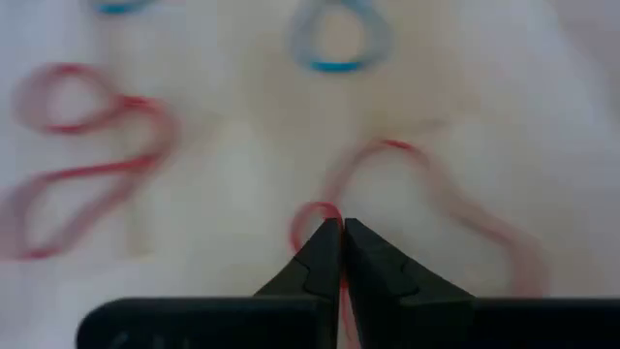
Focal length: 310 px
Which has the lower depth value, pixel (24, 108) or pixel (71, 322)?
Out of pixel (24, 108) and pixel (71, 322), closest to the camera is pixel (71, 322).
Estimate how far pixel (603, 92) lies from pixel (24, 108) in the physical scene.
Straight-line distance, pixel (24, 108) to pixel (603, 92): 23.4 cm.
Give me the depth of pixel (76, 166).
Relative to the camera, pixel (76, 166) sits at a depth of 12.7 cm.
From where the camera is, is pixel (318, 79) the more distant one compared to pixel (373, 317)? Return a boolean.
true
